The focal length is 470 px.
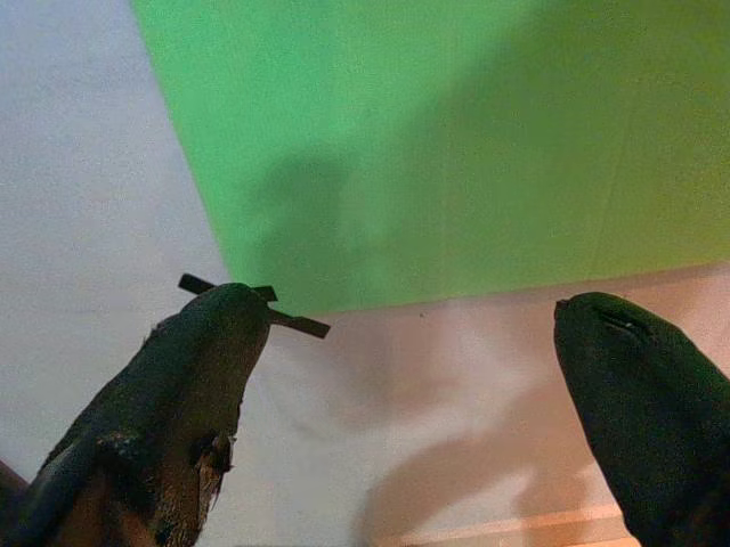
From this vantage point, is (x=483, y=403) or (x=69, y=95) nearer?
(x=69, y=95)

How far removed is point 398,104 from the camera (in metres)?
0.278

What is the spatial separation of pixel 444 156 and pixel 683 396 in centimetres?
25.3

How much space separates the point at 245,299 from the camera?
9.3cm

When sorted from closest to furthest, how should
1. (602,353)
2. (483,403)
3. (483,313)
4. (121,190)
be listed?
(602,353)
(121,190)
(483,313)
(483,403)

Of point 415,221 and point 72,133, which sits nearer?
point 72,133

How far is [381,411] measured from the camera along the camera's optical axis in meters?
0.472

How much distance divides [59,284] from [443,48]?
30.8 centimetres

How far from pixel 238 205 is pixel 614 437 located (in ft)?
0.906

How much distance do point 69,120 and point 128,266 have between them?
10.6 cm

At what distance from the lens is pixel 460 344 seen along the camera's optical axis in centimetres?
41.9

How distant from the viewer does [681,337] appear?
0.075 m

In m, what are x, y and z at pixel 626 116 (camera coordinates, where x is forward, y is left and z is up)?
(0.296, -0.165, 0.101)

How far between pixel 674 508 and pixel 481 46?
257mm

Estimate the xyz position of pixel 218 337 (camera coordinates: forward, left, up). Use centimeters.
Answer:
(7.9, 2.5, -1.1)

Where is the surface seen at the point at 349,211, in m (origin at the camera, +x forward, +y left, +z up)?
(0.321, 0.014, 0.043)

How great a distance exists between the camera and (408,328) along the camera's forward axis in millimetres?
399

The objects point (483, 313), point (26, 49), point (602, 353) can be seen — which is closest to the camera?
point (602, 353)

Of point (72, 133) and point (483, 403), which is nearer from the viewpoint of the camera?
point (72, 133)

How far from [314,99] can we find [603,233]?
0.774ft

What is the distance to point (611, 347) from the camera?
81 mm

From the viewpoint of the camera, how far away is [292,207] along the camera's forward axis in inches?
12.40

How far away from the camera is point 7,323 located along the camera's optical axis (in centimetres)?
35.2
